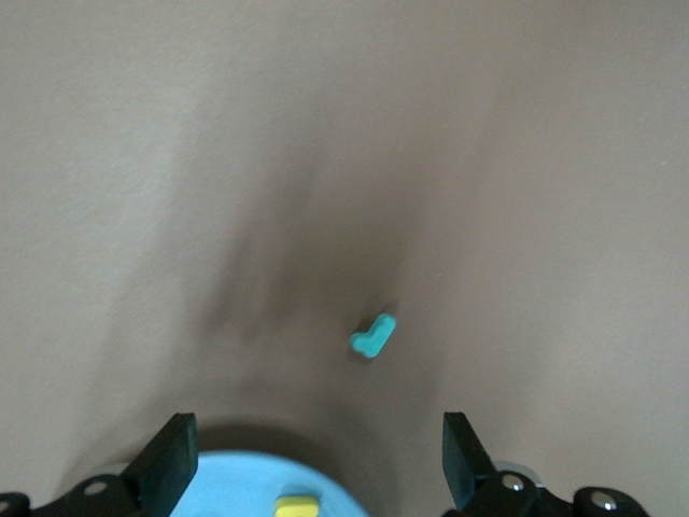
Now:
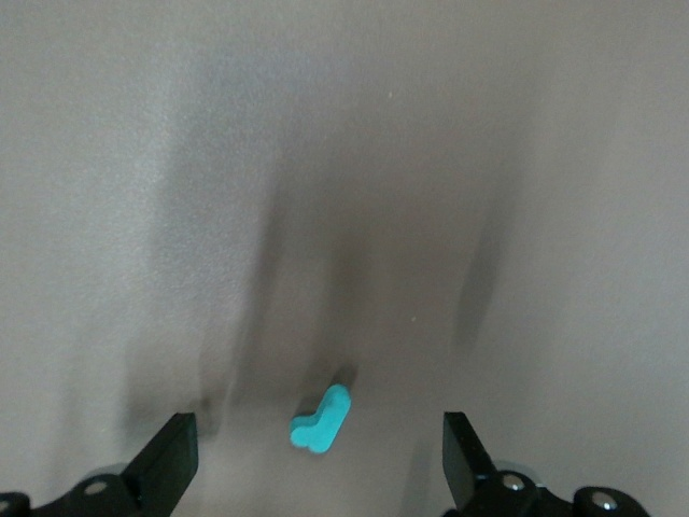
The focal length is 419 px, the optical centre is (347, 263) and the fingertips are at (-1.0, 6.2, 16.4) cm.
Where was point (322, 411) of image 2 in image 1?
[375, 329]
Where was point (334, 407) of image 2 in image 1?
[383, 326]
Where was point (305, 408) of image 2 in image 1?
[362, 327]
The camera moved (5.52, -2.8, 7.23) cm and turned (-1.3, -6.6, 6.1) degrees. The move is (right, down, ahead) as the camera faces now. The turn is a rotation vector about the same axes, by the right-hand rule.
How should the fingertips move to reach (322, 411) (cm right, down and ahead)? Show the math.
Same point in image 1: (375, 329)
Lens distortion: small
Without the rotation = (375, 329) rotated by (1.3, 6.6, -6.1) degrees = (430, 314)
Disparity in x = 430 - 322 = 108 px
Pixels from centre = 430 - 347 = 83 px
Depth = (focal length × move right - pixels from centre × move ahead) / disparity = (419 × 5.52 - 83 × 7.23) / 108 = (2312.88 - 600.09) / 108 = 1712.79 / 108 = 15.9 cm
Right of the camera = (x - centre x) × depth / focal length = (322 - 347) × 15.9 / 419 = -0.9 cm
Down from the camera = (y - centre y) × depth / focal length = (411 - 263) × 15.9 / 419 = 5.6 cm
Offset = (right, down, depth) - fingertips = (-0.9, 5.6, 15.9) - (-1.0, 6.2, 16.4) = (0.1, -0.6, -0.5) cm
Between the fingers? yes
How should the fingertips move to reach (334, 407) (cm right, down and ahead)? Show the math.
Same point in image 1: (383, 326)
Lens distortion: small
Without the rotation = (383, 326) rotated by (1.3, 6.6, -6.1) degrees = (438, 311)
Disparity in x = 438 - 334 = 104 px
Pixels from centre = 438 - 347 = 91 px
Depth = (focal length × move right - pixels from centre × move ahead) / disparity = (419 × 5.52 - 91 × 7.23) / 104 = (2312.88 - 657.93) / 104 = 1654.95 / 104 = 15.9 cm
Right of the camera = (x - centre x) × depth / focal length = (334 - 347) × 15.9 / 419 = -0.5 cm
Down from the camera = (y - centre y) × depth / focal length = (407 - 263) × 15.9 / 419 = 5.5 cm
Offset = (right, down, depth) - fingertips = (-0.5, 5.5, 15.9) - (-1.0, 6.2, 16.4) = (0.5, -0.7, -0.5) cm
Between the fingers? yes
